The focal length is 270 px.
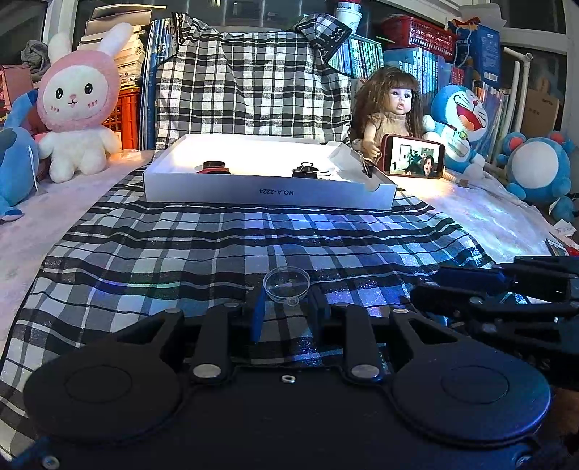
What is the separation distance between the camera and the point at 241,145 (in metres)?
0.47

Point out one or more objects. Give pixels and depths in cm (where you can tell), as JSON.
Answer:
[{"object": "phone", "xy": [414, 156], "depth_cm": 48.4}, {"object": "red-and-black ring", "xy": [215, 165]}, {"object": "pink bunny plush", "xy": [77, 105], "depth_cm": 30.7}, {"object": "black binder clip", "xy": [306, 169]}, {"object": "white shallow box", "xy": [267, 190], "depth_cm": 29.1}, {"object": "doll", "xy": [392, 108], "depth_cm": 49.8}]

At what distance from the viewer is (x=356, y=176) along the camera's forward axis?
1.354 ft

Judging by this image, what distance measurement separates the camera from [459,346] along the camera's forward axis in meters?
0.06

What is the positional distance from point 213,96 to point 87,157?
260 millimetres

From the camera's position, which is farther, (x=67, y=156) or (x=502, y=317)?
(x=67, y=156)

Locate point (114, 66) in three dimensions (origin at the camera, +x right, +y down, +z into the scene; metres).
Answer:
(-0.305, -0.284, 0.341)

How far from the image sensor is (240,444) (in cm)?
3.7

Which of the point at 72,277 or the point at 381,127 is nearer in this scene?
the point at 72,277

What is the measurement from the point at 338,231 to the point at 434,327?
18.5 cm

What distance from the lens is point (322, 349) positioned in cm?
14.3

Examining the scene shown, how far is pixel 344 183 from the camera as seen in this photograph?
0.984ft

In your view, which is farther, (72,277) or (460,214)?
(460,214)

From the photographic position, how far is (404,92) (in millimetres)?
480

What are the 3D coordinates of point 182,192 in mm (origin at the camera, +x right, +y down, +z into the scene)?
(-115, -38, 279)

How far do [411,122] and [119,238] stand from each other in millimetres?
586

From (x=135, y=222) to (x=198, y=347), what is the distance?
214 millimetres

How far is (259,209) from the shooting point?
288 mm
